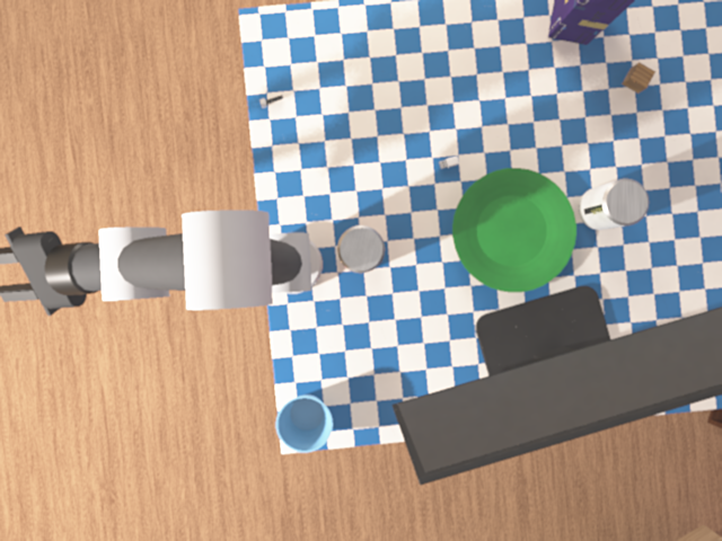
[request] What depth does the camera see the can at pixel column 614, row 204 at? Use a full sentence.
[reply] The depth of the can at pixel column 614, row 204 is 39.5 inches.
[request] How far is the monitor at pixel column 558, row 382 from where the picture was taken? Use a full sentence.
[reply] The scene depth at the monitor at pixel column 558, row 382 is 33.3 inches.
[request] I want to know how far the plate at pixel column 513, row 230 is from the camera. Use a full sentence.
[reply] Looking through the camera, the plate at pixel column 513, row 230 is about 43.6 inches away.
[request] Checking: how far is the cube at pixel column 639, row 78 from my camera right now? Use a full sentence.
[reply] The depth of the cube at pixel column 639, row 78 is 42.6 inches.
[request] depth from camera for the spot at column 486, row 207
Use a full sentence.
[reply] From where the picture was taken, the spot at column 486, row 207 is about 43.5 inches away.
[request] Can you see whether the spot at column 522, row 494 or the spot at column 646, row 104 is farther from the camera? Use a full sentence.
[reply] Looking at the spot at column 522, row 494 and the spot at column 646, row 104, the one further back is the spot at column 522, row 494.
